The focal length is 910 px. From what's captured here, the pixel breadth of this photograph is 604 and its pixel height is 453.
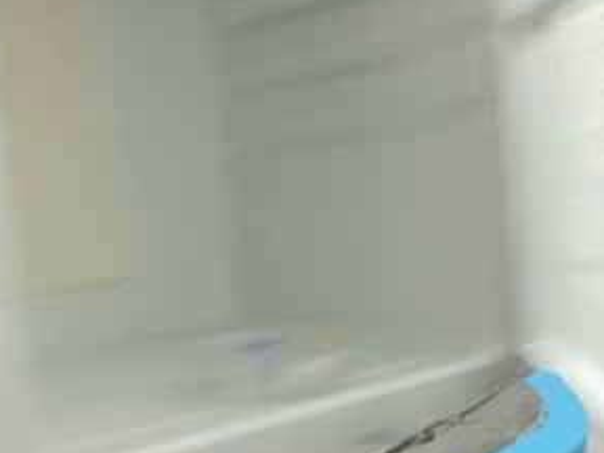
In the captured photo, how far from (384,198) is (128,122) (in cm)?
18.7

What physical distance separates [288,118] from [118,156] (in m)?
0.113

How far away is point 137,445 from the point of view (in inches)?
14.64

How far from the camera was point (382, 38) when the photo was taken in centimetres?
54.6

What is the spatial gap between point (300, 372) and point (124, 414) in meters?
0.080

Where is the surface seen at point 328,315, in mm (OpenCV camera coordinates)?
(17, 58, 594)

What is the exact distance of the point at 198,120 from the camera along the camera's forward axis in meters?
0.661

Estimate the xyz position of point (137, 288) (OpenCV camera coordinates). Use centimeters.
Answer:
(-10.9, 4.2, 63.6)

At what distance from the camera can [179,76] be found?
65.1cm

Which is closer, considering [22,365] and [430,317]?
[22,365]

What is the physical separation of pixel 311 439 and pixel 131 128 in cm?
29.7

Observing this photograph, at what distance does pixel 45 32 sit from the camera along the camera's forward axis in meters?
0.589

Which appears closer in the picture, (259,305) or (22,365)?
(22,365)

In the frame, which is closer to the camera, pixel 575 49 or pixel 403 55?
pixel 575 49

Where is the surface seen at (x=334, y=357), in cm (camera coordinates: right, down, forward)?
(1.6, 6.4, 44.3)

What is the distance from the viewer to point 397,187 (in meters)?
0.542

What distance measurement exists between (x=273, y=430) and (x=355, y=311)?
0.184 meters

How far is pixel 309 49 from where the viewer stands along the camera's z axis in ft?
1.952

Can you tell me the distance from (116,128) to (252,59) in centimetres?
10.1

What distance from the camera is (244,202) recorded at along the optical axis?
66.6 cm

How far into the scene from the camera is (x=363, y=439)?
16.75 inches
